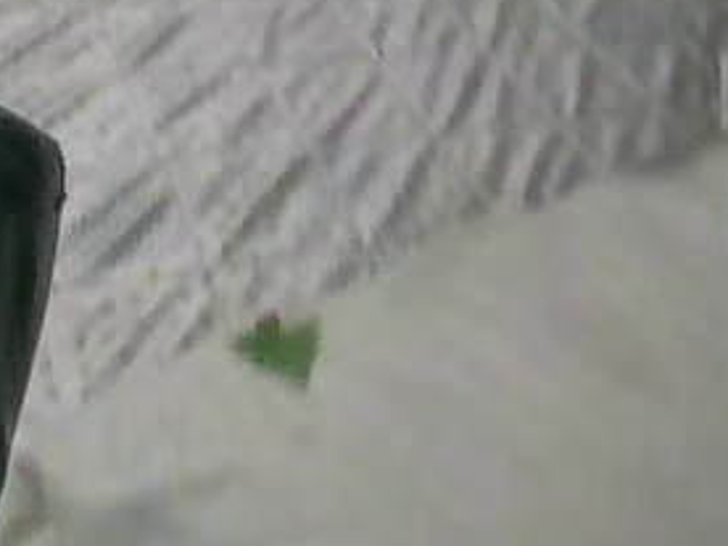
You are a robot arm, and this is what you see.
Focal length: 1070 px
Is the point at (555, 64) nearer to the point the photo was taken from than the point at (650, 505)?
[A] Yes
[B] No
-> B
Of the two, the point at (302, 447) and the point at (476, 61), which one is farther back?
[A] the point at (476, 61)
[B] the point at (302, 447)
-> A
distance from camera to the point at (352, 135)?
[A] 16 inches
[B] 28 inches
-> B
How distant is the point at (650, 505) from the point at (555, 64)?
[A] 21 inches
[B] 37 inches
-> A
